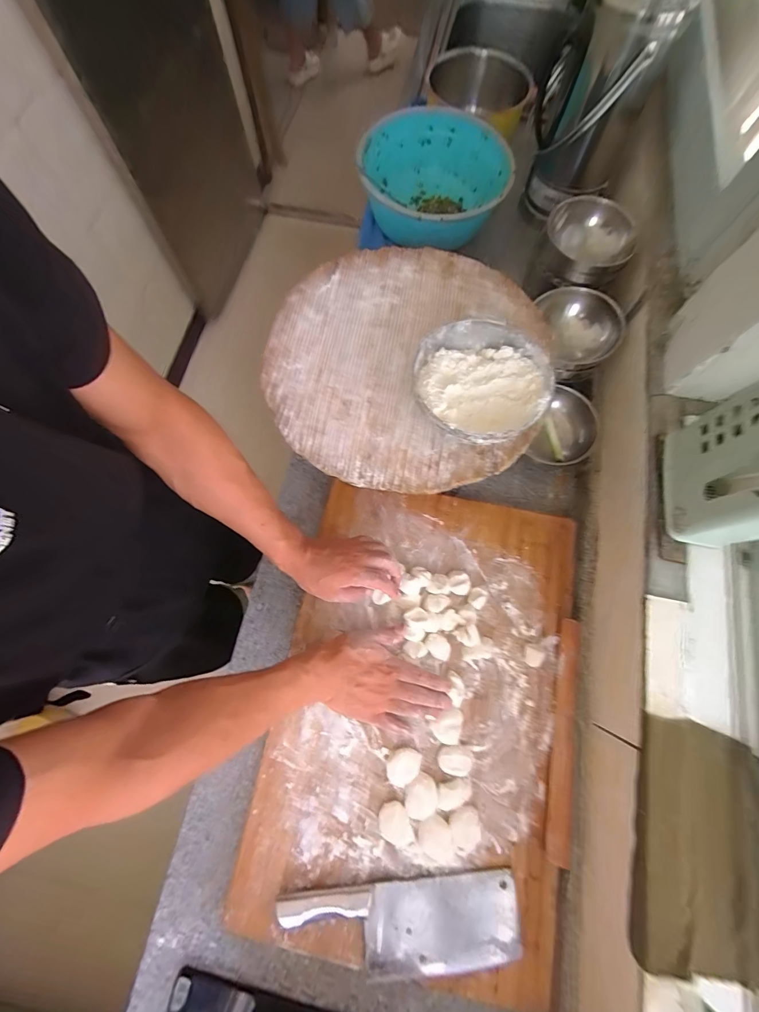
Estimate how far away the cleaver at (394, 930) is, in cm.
42.9
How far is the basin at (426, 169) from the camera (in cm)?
73.8
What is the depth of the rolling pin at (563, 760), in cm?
48.2
